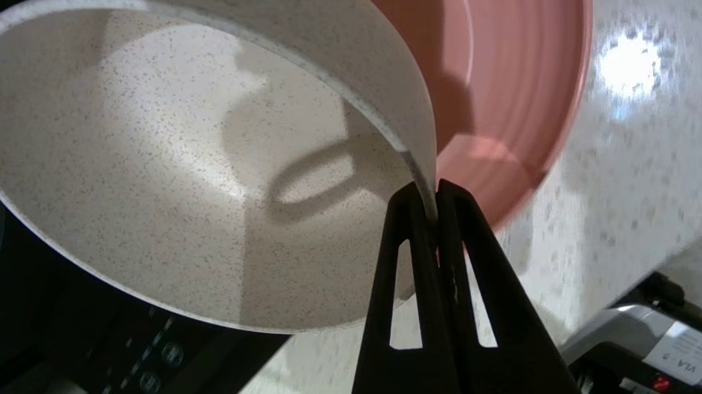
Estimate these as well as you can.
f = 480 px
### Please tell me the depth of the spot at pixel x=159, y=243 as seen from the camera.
176 millimeters

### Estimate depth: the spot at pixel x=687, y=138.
175 millimeters

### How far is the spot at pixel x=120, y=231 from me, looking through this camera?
170 millimeters

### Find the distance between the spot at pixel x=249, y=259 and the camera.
182 millimeters

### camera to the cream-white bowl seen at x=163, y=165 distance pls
175 millimeters

